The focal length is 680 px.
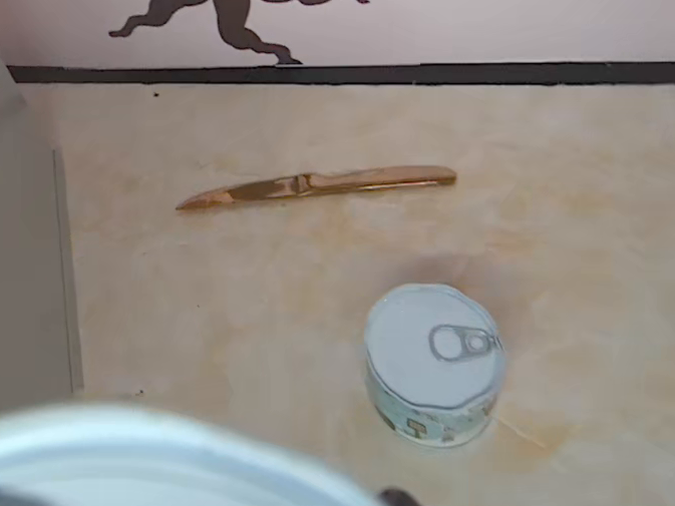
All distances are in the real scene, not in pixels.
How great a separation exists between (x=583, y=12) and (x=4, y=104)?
46.9cm

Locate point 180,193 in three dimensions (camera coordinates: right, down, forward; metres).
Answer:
(-0.136, -0.047, 0.580)

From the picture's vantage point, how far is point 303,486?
0.102 metres

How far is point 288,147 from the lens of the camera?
0.598 m

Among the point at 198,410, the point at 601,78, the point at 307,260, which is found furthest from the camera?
the point at 601,78

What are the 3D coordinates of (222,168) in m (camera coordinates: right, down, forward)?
(-0.101, -0.069, 0.590)

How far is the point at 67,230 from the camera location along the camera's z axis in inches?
21.88

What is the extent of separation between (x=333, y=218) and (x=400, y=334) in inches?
5.34

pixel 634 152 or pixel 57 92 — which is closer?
pixel 634 152

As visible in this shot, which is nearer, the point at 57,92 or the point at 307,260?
the point at 307,260

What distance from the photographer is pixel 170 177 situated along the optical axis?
58.8 centimetres

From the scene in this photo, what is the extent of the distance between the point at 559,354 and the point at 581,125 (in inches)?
7.01

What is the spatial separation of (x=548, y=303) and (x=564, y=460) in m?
0.094

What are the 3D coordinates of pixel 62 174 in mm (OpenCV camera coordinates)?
(-251, -65, 586)

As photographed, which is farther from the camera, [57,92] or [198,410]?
[57,92]

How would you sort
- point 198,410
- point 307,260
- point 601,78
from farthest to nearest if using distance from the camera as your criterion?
point 601,78
point 307,260
point 198,410

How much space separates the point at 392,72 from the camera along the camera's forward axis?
0.657 m

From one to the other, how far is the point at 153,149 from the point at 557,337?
0.335m

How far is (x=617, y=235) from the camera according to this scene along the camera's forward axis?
1.796ft

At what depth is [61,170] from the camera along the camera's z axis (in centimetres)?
58.9

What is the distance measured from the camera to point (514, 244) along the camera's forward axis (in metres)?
0.546

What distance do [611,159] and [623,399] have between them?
6.59 inches

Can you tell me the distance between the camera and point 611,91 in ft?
1.991
